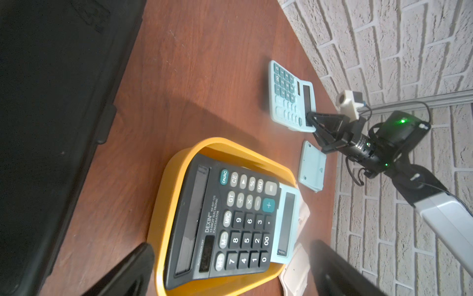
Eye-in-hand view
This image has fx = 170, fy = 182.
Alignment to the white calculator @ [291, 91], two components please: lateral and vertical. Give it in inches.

5.2 in right / 1.3 in up.

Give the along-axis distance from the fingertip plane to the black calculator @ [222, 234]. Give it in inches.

About 2.5 in.

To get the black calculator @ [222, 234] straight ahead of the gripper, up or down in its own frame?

Down.

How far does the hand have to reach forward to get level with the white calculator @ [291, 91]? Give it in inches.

About 12.8 in.

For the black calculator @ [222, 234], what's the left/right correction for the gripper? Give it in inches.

0.5 in left.

